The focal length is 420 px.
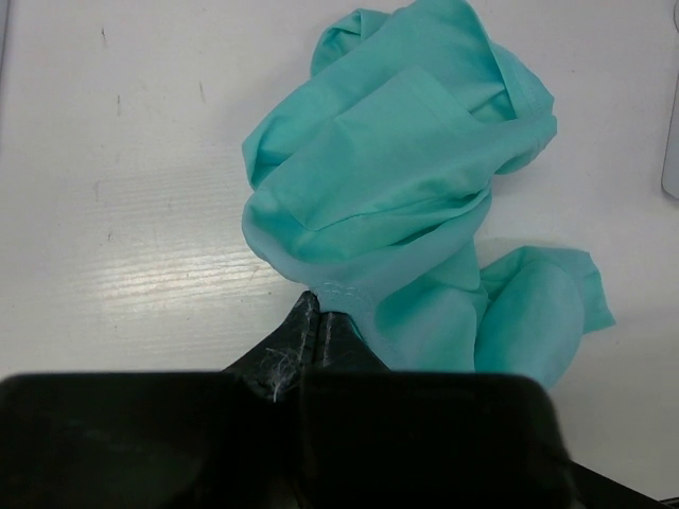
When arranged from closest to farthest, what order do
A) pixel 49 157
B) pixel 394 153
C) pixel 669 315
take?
pixel 394 153, pixel 49 157, pixel 669 315

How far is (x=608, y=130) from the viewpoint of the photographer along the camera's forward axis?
36.9cm

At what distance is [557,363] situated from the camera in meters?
0.282

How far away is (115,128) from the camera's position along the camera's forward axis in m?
0.322

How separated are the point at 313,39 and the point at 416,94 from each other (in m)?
0.149

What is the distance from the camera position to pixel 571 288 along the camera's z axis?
0.977ft

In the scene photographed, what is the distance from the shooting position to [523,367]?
27.5 centimetres

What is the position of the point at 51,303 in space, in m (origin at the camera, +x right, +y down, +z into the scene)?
(-0.216, 0.034, 0.309)

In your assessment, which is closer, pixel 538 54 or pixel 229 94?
pixel 229 94

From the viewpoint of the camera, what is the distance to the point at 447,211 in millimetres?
246

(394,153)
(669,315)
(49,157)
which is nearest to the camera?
(394,153)

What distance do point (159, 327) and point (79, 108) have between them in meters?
0.181

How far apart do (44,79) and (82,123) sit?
0.147 ft

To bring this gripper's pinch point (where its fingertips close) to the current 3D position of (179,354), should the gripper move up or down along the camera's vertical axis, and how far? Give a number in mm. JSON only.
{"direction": "down", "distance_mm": 57}

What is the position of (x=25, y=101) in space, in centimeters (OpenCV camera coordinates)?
(-24.1, -12.1, 31.6)

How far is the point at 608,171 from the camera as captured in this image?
0.366 m

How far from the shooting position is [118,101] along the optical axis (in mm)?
324

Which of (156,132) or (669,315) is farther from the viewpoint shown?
(669,315)

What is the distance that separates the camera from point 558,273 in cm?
30.2

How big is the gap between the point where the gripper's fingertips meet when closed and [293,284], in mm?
183

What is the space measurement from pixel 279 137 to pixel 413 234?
10.2 cm

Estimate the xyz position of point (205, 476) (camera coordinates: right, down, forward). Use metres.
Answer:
(-0.011, 0.017, 0.033)

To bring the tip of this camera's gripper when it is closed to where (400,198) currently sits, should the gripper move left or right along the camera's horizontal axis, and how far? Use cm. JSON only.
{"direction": "right", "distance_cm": 4.1}

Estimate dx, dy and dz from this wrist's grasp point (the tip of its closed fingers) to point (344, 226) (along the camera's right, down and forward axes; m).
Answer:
(0.009, -0.035, 0.095)

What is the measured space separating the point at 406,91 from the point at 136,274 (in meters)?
0.235

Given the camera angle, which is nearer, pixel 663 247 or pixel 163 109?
pixel 163 109

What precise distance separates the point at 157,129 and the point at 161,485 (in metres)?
0.345
